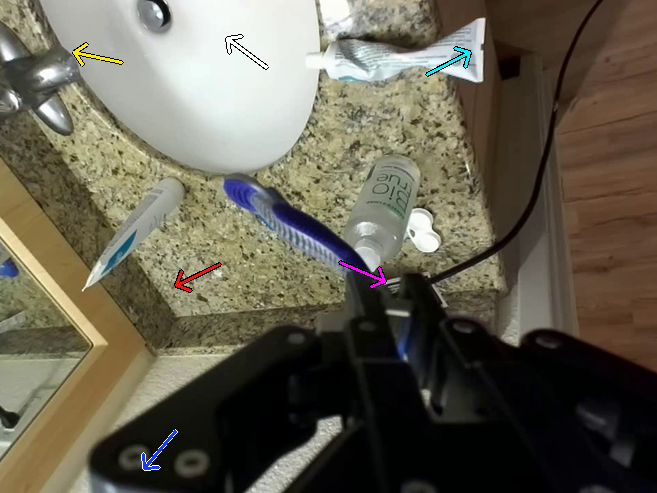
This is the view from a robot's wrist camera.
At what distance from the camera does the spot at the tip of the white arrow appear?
24.2 in.
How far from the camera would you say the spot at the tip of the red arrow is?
32.6 in.
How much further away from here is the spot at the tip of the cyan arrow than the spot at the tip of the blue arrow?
14.7 in.
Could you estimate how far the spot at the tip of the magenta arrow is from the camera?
26.9 in.
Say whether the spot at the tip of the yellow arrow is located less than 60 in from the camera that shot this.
Yes.
